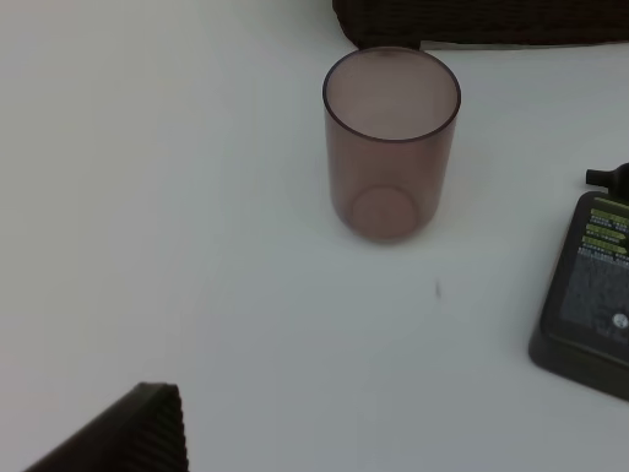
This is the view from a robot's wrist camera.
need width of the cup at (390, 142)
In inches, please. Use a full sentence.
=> The cup at (390, 142) is roughly 2.5 inches across.
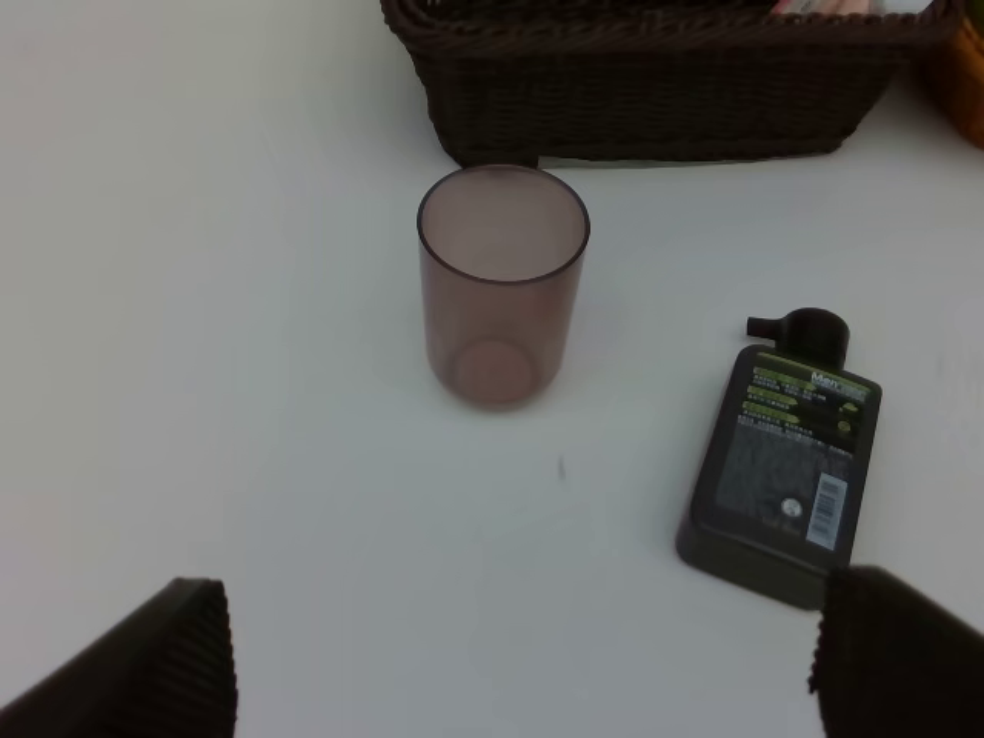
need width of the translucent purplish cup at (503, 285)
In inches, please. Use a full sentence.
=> The translucent purplish cup at (503, 285) is roughly 2.6 inches across.
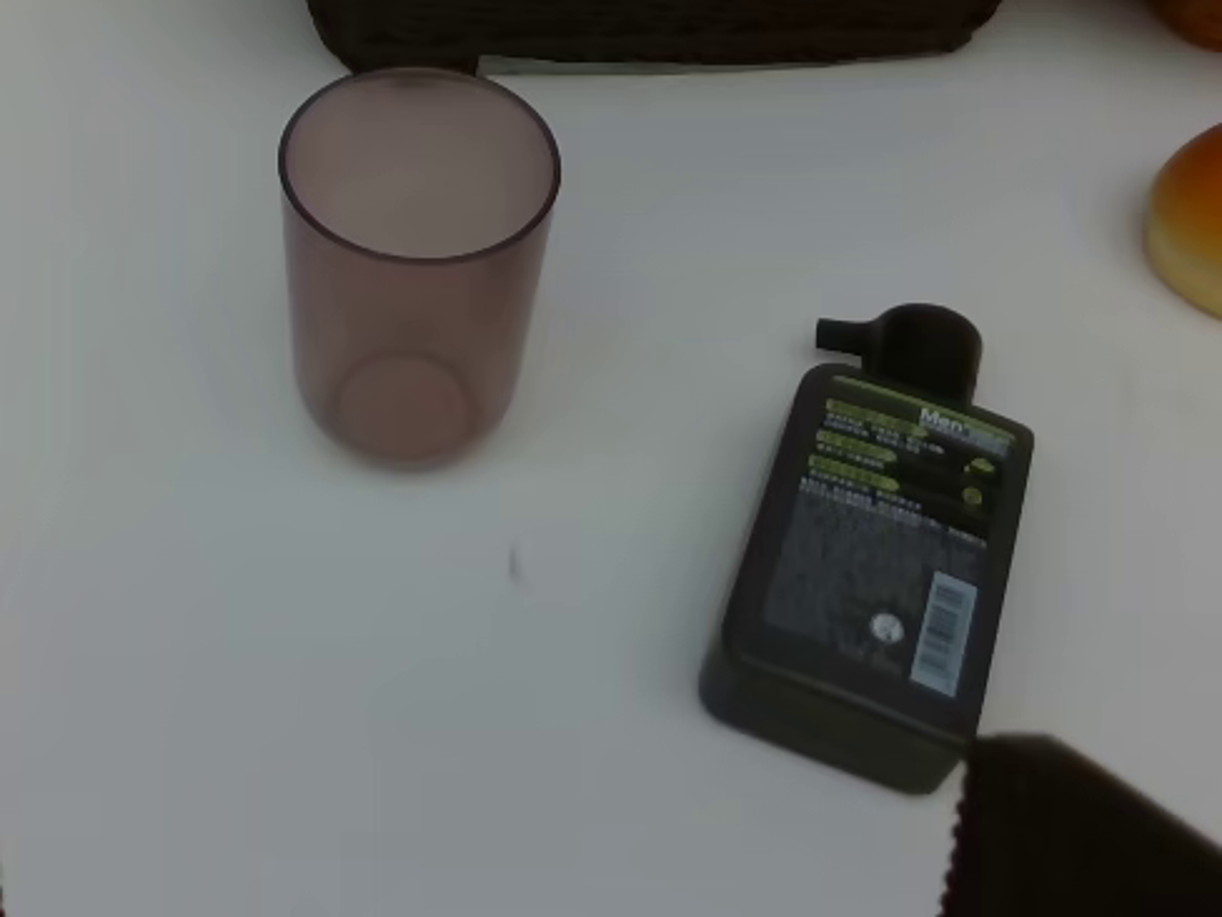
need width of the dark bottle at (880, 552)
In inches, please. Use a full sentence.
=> The dark bottle at (880, 552) is roughly 2.5 inches across.
